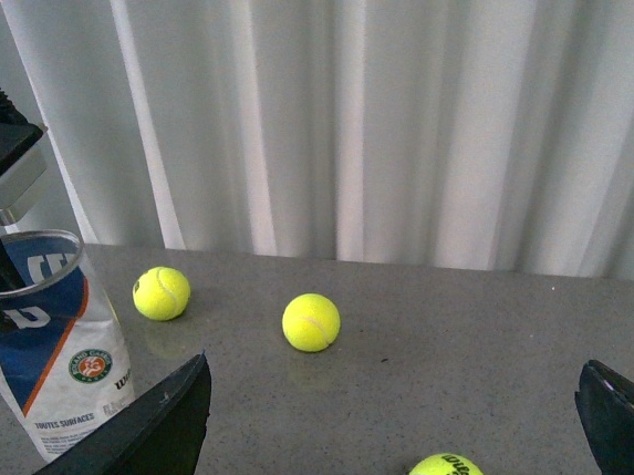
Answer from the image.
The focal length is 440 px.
Prompt: Could you tell me the side and height adjustment to line the gripper up with the can located at <64, 373>? [inches]
Response: 8 in left / 5 in down.

Prompt: Along the approach direction, how far must the gripper still advance to reach the can located at <64, 373>? [inches]
Response: Roughly 5 in.

